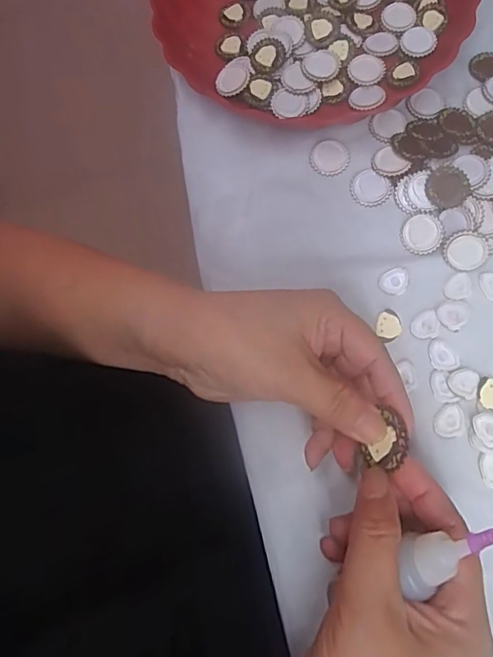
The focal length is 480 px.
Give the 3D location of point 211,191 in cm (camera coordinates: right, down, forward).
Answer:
(-2.5, -10.0, 35.0)

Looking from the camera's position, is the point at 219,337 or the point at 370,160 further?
the point at 370,160

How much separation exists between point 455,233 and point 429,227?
0.065 feet

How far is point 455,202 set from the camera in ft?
0.94

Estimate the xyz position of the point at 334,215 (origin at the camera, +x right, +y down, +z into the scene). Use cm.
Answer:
(6.0, -7.8, 32.4)

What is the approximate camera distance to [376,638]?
8.59 inches

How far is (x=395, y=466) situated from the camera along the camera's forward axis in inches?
9.78

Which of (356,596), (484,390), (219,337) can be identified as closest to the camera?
(356,596)

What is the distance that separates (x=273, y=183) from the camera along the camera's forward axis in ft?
1.11

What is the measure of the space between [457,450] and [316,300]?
12.1 cm

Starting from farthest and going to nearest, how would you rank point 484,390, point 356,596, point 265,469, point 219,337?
point 265,469, point 484,390, point 219,337, point 356,596

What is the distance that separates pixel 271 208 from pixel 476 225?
0.463 feet

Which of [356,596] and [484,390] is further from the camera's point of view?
[484,390]

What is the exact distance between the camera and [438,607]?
0.23 metres

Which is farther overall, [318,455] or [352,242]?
[352,242]

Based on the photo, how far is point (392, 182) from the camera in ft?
1.03

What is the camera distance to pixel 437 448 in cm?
29.2

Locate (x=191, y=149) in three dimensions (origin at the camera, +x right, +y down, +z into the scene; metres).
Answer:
(-0.042, -0.135, 0.357)

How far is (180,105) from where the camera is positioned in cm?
36.0

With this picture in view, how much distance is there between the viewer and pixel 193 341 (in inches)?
10.05

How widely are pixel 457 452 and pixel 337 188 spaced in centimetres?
17.9

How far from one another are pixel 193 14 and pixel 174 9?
1.8cm

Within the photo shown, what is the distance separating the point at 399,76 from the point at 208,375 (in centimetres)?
25.0
